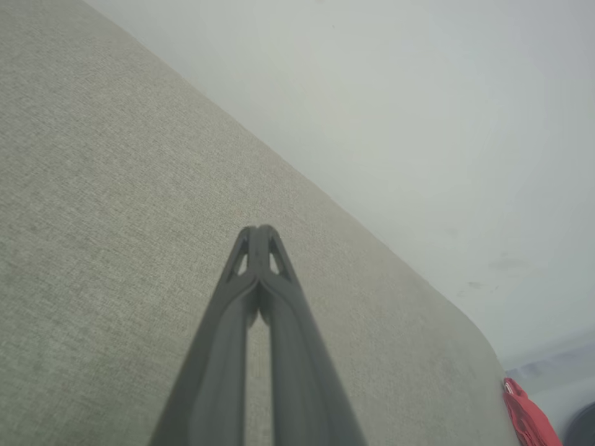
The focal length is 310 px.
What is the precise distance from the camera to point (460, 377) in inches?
17.23

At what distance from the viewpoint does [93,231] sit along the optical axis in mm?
175

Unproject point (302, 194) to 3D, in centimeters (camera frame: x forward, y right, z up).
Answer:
(42.0, 0.7, 3.9)

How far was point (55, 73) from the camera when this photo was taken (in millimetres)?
223

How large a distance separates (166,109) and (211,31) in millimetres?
300

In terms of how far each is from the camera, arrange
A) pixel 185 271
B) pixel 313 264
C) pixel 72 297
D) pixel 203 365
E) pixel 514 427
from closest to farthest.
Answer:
pixel 203 365 → pixel 72 297 → pixel 185 271 → pixel 313 264 → pixel 514 427

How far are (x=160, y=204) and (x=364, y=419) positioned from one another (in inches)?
9.51

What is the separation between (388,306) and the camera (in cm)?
39.6

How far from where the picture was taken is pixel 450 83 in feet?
1.84

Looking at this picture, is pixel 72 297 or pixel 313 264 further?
pixel 313 264

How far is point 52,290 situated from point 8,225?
43mm

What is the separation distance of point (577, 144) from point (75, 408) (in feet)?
2.83

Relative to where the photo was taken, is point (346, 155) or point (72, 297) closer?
point (72, 297)

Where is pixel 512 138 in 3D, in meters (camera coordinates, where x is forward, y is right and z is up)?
(0.621, 0.427, 0.169)

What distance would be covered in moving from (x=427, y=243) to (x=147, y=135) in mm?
719

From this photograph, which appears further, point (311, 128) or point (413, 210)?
point (413, 210)

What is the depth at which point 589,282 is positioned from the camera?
856mm

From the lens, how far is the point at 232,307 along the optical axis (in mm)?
73

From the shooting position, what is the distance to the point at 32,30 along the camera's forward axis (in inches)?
9.22

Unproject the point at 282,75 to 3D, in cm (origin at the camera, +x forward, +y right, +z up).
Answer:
(55.3, -2.8, 27.6)

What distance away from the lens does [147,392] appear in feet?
0.51

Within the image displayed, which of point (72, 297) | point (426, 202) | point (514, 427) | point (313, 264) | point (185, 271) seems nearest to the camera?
point (72, 297)

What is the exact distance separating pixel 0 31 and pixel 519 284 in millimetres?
1124
